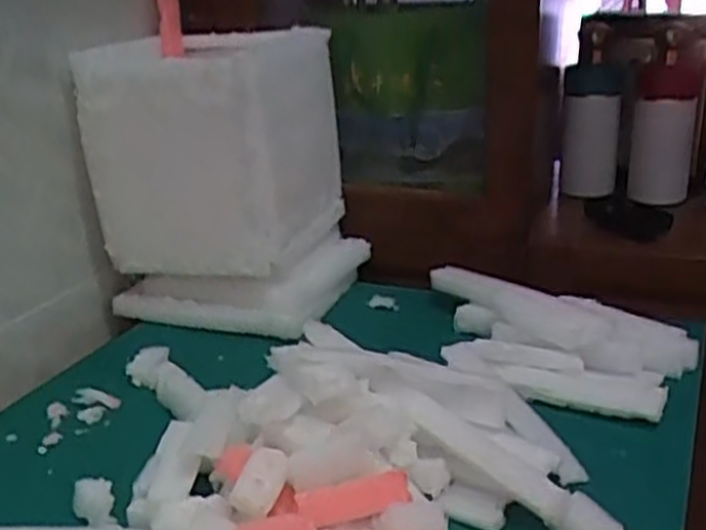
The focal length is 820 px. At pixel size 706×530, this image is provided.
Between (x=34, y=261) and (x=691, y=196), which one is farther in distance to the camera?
(x=691, y=196)

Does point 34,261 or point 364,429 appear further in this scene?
point 34,261

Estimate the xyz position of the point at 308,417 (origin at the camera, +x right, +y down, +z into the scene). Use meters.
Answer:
(-0.032, 0.112, 0.596)

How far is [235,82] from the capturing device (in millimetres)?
743

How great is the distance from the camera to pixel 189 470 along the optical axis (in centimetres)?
56.9

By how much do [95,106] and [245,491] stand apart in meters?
0.426

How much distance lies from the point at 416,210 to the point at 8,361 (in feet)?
1.509

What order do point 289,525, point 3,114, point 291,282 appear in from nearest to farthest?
1. point 289,525
2. point 3,114
3. point 291,282

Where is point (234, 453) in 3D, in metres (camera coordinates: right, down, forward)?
(-0.084, 0.134, 0.578)

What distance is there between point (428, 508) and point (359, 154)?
0.567 metres

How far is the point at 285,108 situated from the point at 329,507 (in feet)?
1.326

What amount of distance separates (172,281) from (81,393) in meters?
0.180

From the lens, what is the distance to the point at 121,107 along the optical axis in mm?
778

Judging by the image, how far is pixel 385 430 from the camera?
1.946ft

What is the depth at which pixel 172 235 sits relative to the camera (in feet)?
2.726

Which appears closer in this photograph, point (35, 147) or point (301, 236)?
point (35, 147)

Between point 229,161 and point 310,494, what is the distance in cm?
35.0

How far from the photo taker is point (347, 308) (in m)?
0.920

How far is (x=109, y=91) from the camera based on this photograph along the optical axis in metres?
0.775

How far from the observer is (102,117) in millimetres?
793

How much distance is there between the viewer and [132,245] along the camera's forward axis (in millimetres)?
854

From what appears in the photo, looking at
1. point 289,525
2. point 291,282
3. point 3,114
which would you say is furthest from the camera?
point 291,282

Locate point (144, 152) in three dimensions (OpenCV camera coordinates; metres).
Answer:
(-0.201, -0.109, 0.794)
